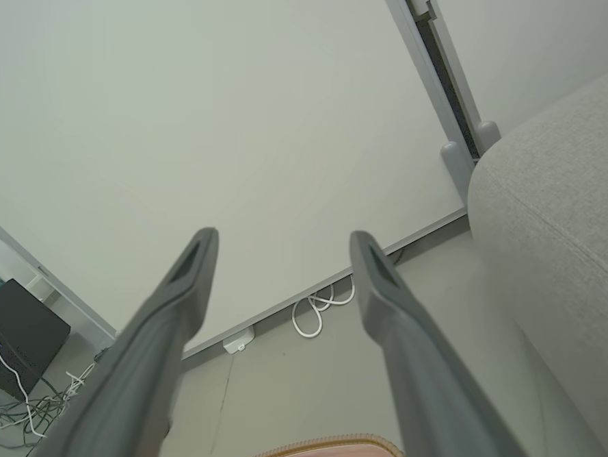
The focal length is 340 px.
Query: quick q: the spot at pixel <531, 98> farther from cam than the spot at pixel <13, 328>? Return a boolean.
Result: false
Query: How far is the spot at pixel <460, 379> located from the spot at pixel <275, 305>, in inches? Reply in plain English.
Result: roughly 33.7 inches
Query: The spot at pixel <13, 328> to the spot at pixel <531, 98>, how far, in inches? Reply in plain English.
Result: Best guess: 88.8 inches.
